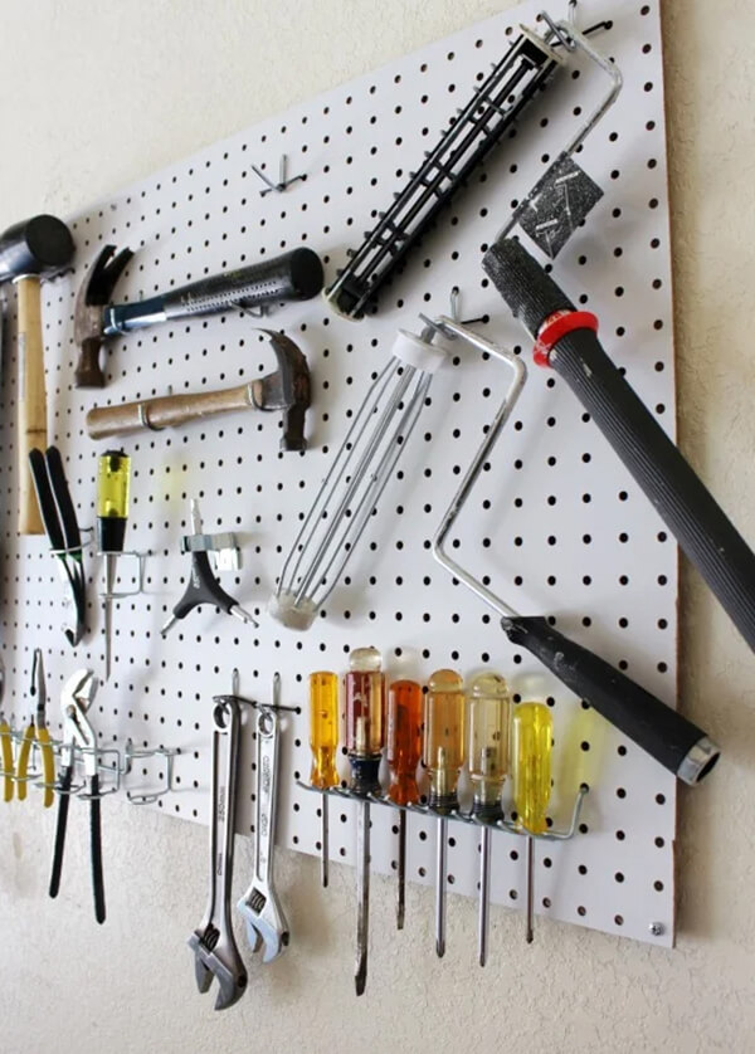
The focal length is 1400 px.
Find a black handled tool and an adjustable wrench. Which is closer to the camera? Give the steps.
Black handled tool: at (558, 647), depth ≈ 97.7 cm
Adjustable wrench: at (222, 870), depth ≈ 122.2 cm
Depths: 97.7 < 122.2
Closer: black handled tool
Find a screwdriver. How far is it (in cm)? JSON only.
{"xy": [364, 779], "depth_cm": 108.1}
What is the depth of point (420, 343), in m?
1.05
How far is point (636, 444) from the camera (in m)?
0.91
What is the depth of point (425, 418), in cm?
110.8
